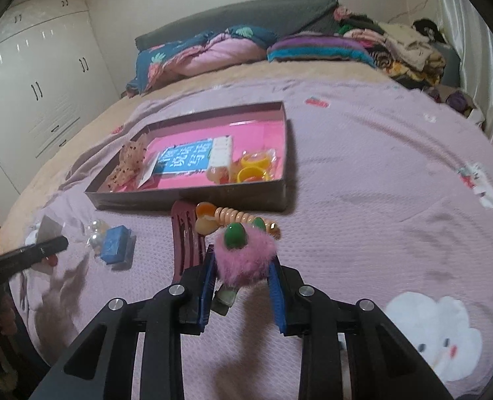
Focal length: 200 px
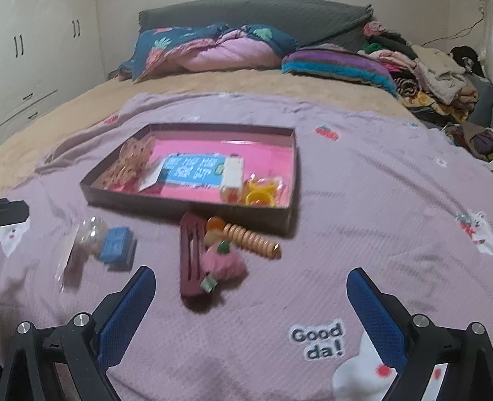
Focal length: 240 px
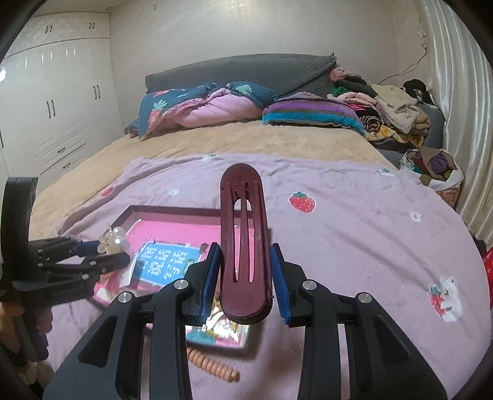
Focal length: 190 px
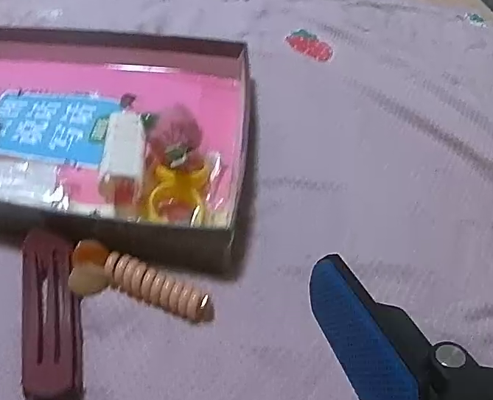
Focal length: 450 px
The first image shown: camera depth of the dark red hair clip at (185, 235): 7.6 inches
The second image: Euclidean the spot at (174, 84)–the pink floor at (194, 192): 36.0 inches
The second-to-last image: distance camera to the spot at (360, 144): 28.3 inches
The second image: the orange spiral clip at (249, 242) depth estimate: 9.6 inches
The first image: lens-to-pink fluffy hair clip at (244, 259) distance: 3.8 inches
